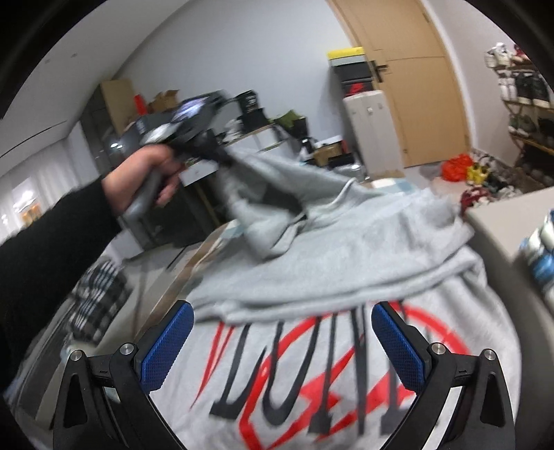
**How far does the camera sit from the point at (159, 243)?
A: 2.30 metres
B: 1.21 metres**
A

**What's the z-distance of the point at (434, 128) from the camera?
A: 0.81 metres
B: 2.18 metres
C: 1.33 metres
D: 3.56 metres**
C

**Need to know the nearer one: the point at (455, 239) or the point at (294, 79).
A: the point at (294, 79)
B: the point at (455, 239)**
B

**the depth at the point at (312, 201)?
A: 0.33 metres
B: 0.47 metres**
B

**Now determine: the point at (148, 347) or the point at (333, 111), which is farther from the camera?
A: the point at (148, 347)
B: the point at (333, 111)**
B

